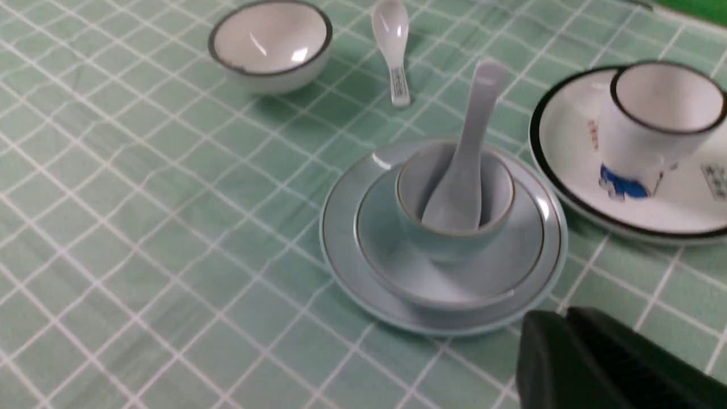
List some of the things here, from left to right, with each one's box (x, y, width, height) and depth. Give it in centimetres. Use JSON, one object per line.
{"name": "light blue plate", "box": [320, 139, 247, 197], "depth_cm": 37.6}
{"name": "light blue plate", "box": [357, 168, 200, 142], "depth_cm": 36.3}
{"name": "white spoon", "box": [371, 0, 40, 107], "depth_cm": 53.2}
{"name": "light blue bowl", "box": [395, 143, 120, 119], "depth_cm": 33.6}
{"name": "white spoon", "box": [422, 59, 85, 173], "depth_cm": 34.7}
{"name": "white cup", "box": [598, 61, 129, 120], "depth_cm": 37.7}

